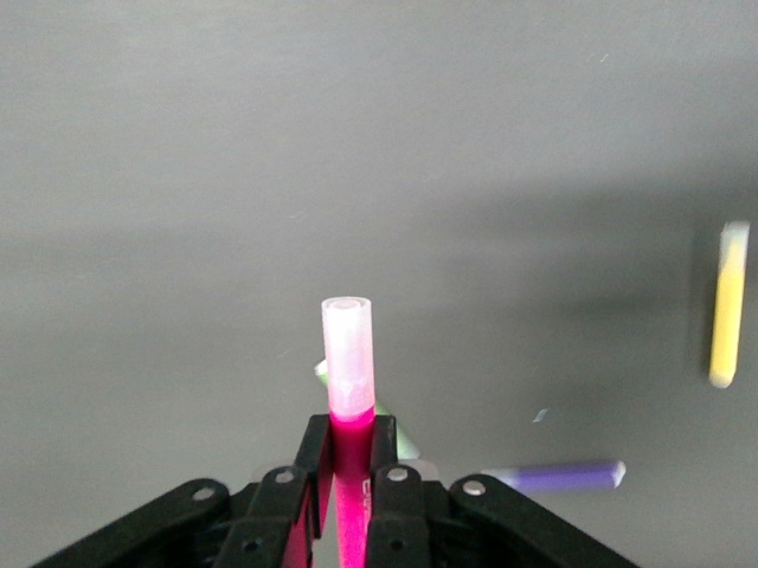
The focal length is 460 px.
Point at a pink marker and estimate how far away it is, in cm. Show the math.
Location: (346, 316)
Edges: (333, 433), (372, 431)
Apparent size = √((372 - 333)² + (433 - 431)²) = 39 px
Actual size ≈ 1.3 cm
Depth = focal length · actual size / apparent size = 460 · 1.3 / 39 = 15.3 cm
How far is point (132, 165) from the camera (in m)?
0.342
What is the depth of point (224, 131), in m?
0.329
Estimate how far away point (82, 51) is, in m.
0.313
